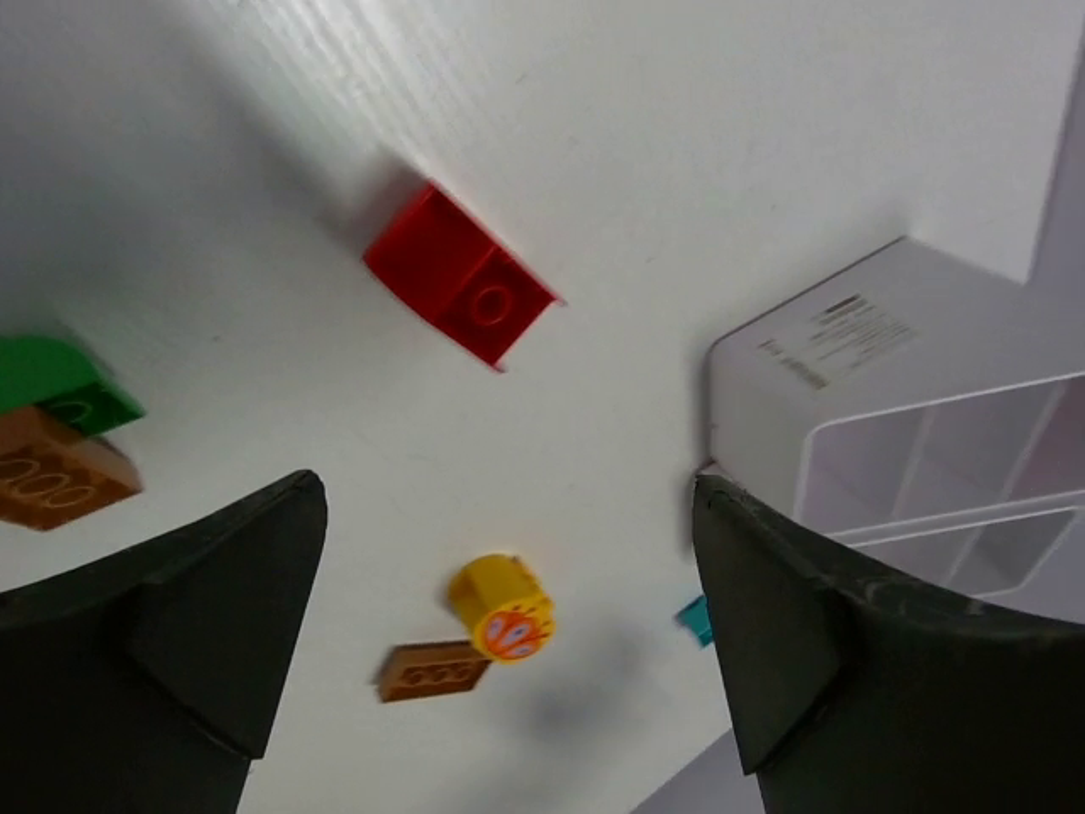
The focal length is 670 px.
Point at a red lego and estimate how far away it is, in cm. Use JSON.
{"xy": [434, 255], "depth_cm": 19.3}
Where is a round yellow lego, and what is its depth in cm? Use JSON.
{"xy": [499, 601], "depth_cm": 32.7}
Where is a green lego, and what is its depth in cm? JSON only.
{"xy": [46, 373], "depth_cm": 16.4}
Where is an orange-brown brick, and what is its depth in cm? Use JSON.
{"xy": [61, 475], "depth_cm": 18.7}
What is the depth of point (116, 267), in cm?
18.3
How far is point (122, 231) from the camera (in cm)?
17.9
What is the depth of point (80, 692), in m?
0.070
